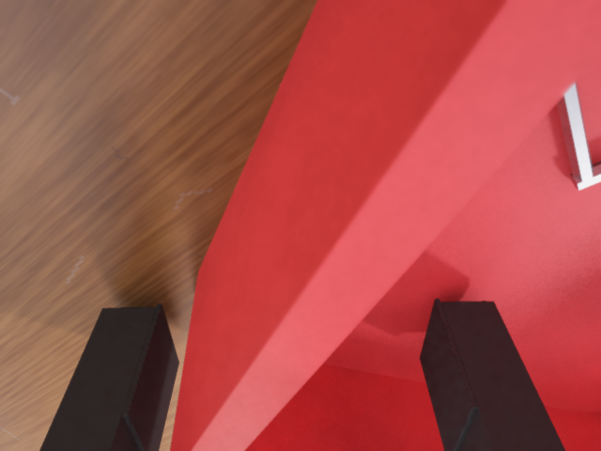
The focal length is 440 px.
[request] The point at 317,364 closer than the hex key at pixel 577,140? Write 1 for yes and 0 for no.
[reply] 1
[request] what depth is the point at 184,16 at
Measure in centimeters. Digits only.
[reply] 6.5
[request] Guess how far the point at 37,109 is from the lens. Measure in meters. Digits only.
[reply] 0.074
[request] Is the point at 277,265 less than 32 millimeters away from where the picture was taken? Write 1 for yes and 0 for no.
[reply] 0
